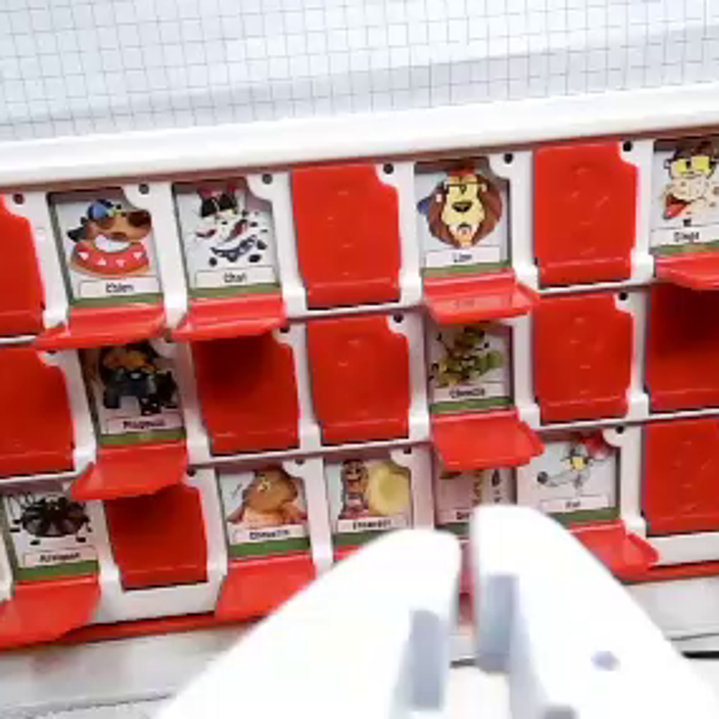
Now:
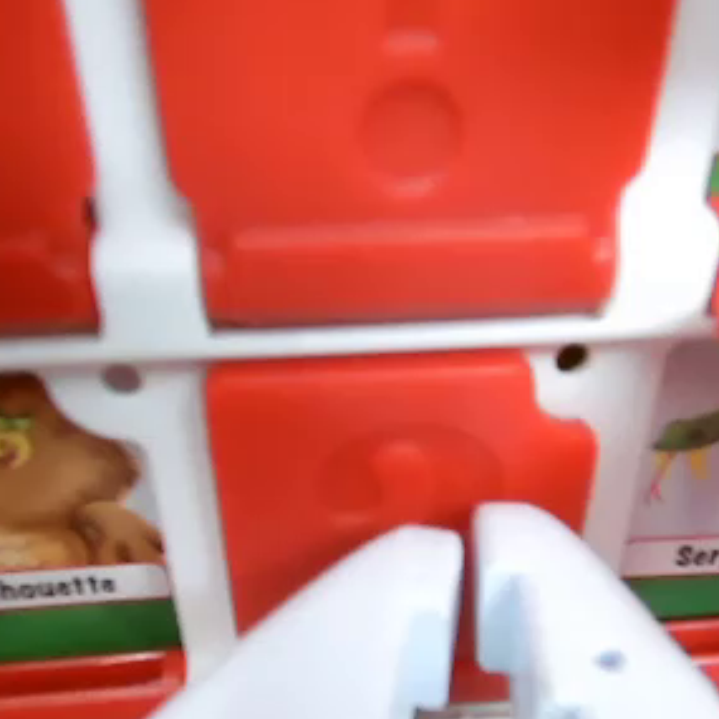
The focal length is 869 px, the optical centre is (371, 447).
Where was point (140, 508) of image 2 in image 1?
[298, 504]
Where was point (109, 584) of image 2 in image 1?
[287, 531]
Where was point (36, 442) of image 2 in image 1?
[272, 484]
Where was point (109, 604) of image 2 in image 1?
[287, 539]
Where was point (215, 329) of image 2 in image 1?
[322, 445]
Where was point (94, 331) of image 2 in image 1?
[296, 447]
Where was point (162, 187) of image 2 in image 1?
[312, 416]
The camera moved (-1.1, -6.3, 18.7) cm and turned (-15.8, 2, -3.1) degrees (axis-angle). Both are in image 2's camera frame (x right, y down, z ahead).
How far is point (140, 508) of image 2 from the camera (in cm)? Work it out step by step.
Same point in image 1: (298, 504)
Lens distortion: small
Without the rotation = (298, 504) rotated by (15.8, -2, 3.1) degrees = (269, 256)
Parallax in y = 256 − 508 = -252 px
Pixels from centre = 256 − 447 = -191 px
Depth = (focal length × move down − pixels from centre × move ahead) ÷ parallax = (869 × (-6.3) − (-191) × 18.7) ÷ (-252) = (-5474.7 − (-3571.7)) ÷ (-252) = -1903 ÷ (-252) = 7.6 cm
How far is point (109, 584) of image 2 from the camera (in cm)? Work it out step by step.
Same point in image 1: (287, 531)
Lens distortion: small
Without the rotation = (287, 531) rotated by (15.8, -2, 3.1) degrees = (257, 284)
Parallax in y = 284 − 584 = -300 px
Pixels from centre = 284 − 447 = -163 px
Depth = (focal length × move down − pixels from centre × move ahead) ÷ parallax = (869 × (-6.3) − (-163) × 18.7) ÷ (-300) = (-5474.7 − (-3048.1)) ÷ (-300) = -2426.6 ÷ (-300) = 8.1 cm
